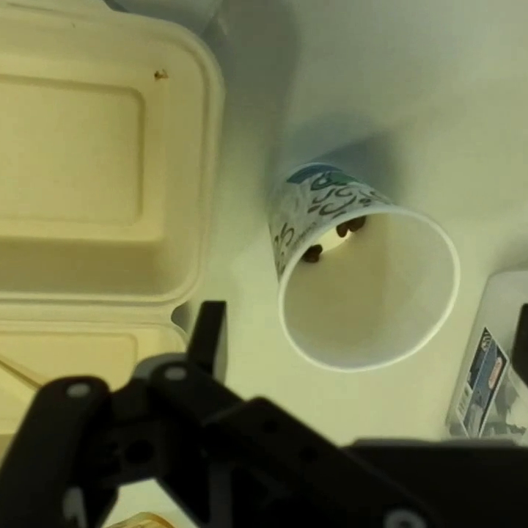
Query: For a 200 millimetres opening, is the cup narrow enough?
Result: yes
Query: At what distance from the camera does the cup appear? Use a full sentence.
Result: Along the camera's viewing axis, the cup is 325 millimetres out.
